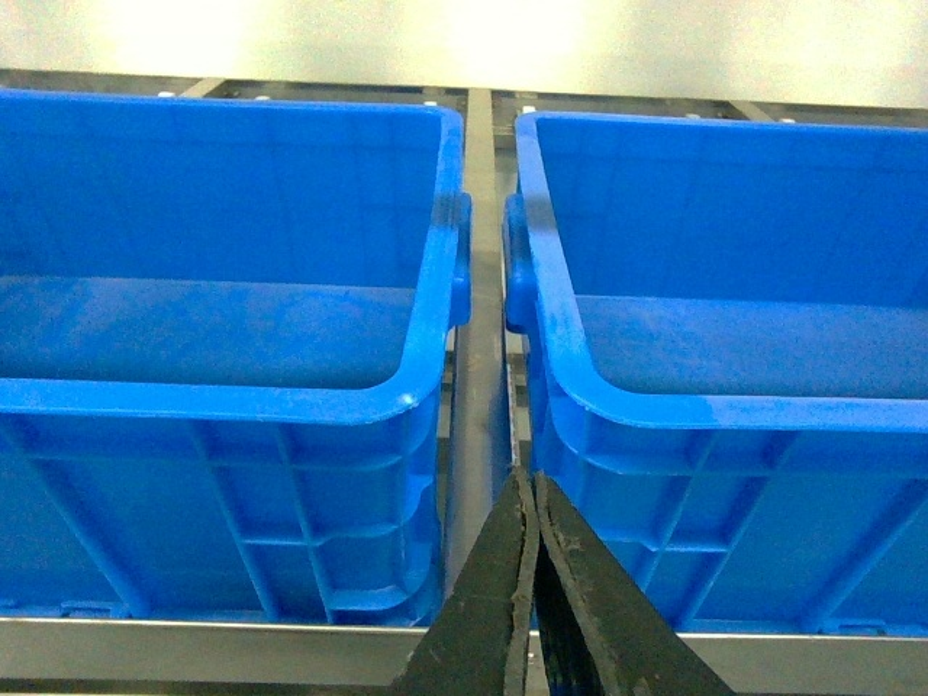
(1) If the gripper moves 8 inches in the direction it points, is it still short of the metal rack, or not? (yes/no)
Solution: No
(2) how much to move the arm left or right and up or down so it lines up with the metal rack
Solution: 8.2 inches to the left; 7.6 inches down
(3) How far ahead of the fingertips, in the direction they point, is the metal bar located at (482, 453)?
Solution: ~8.4 inches
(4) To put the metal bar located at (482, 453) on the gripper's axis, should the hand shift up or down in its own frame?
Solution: Down
